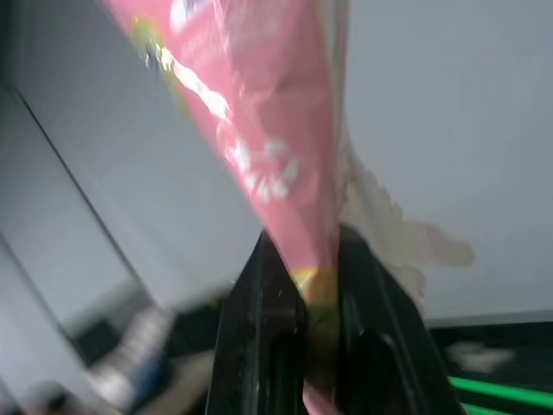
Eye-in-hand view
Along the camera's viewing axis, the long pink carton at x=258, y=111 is 5.8 cm out.
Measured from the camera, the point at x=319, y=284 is 6.3 cm away.
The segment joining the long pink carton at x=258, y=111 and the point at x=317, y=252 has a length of 2.7 cm.
